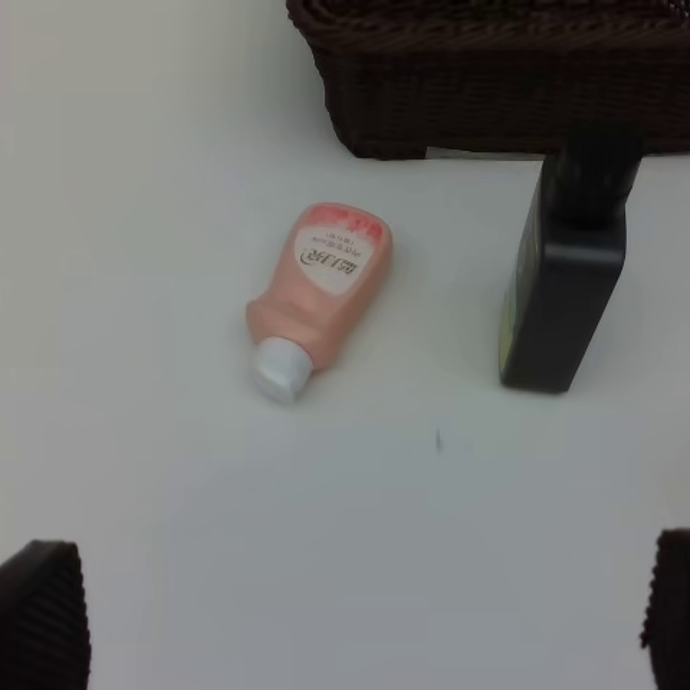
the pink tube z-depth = 0.427 m
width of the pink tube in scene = 0.049 m
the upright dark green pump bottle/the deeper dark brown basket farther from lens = The deeper dark brown basket
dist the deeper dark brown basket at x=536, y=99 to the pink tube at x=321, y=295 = 0.174 m
